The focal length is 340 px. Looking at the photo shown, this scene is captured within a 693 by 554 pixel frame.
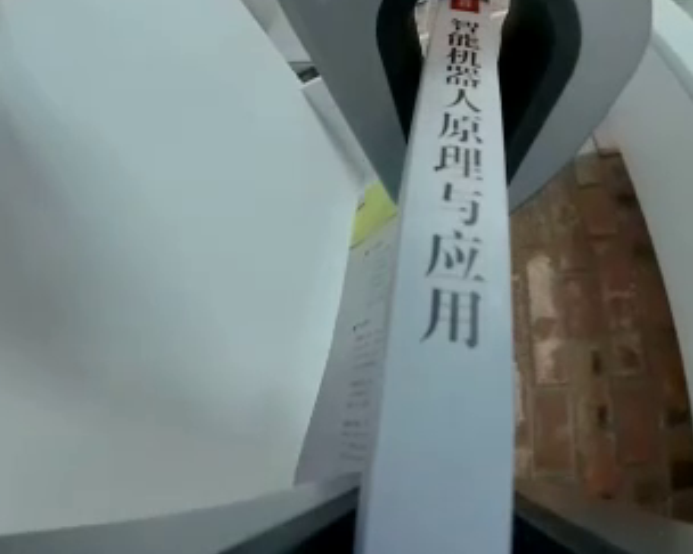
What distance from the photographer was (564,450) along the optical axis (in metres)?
0.377

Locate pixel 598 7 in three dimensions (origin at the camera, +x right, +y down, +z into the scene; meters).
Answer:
(0.055, -0.067, 0.056)

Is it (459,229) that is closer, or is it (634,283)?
(459,229)

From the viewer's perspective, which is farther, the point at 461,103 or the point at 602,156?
the point at 602,156

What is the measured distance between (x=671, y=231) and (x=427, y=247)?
1.539 ft

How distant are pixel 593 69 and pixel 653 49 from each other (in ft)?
1.034

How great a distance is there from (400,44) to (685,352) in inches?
18.67

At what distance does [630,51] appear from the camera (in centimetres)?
6.0

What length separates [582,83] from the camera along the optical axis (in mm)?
73

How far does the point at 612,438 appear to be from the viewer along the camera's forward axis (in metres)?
0.338

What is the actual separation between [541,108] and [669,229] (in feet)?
1.396

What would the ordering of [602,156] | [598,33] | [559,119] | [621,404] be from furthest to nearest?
1. [602,156]
2. [621,404]
3. [559,119]
4. [598,33]

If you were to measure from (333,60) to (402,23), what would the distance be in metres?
0.022

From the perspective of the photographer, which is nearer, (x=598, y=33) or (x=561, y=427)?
(x=598, y=33)

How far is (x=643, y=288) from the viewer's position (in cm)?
36.9

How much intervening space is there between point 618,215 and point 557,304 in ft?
0.587

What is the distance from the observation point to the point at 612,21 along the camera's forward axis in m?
0.057

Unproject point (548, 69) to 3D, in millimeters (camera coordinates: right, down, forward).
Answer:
(51, -58, 75)

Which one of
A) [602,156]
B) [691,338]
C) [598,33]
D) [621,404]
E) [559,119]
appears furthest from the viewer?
[602,156]

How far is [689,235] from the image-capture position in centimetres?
30.2

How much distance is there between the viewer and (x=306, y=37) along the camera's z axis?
0.087 metres

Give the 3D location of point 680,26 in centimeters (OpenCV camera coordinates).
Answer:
(31.9, -27.3, 20.2)

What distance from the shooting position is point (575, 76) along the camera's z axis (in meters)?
0.073
